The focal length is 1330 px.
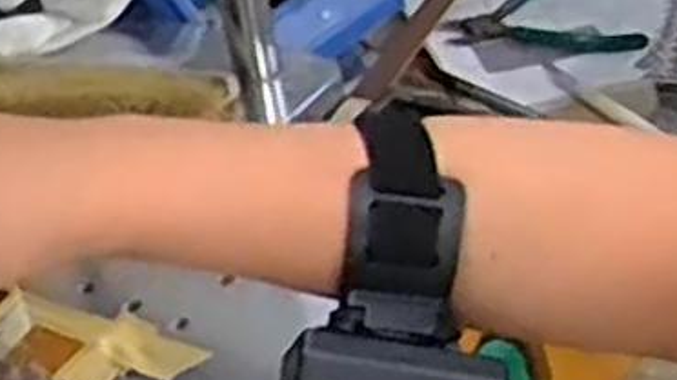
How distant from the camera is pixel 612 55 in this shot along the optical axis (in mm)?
801

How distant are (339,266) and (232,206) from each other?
0.038 m

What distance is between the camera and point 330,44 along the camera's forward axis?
0.848m

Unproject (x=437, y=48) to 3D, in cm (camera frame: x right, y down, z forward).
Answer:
(6.3, -9.0, 83.7)

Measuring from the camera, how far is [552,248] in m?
0.413

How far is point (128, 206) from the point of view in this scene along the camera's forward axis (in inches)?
16.13

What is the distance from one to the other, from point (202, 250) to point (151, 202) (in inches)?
0.85

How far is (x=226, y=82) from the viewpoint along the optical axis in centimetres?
65.9

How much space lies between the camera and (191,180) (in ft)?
1.354

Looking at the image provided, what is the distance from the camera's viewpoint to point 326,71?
2.274ft

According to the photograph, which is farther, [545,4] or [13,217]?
[545,4]

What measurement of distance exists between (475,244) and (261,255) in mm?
67

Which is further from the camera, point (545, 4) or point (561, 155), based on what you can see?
point (545, 4)

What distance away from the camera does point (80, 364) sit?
53.2 cm

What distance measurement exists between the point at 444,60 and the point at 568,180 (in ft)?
1.366

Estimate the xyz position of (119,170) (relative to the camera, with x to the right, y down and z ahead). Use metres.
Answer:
(-0.067, -0.006, 0.413)

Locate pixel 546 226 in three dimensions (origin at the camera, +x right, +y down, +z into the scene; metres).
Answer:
(0.065, 0.011, 0.412)

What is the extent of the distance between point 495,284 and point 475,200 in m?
0.029

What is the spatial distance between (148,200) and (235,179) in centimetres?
2.7

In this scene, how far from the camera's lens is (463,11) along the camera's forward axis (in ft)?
2.816
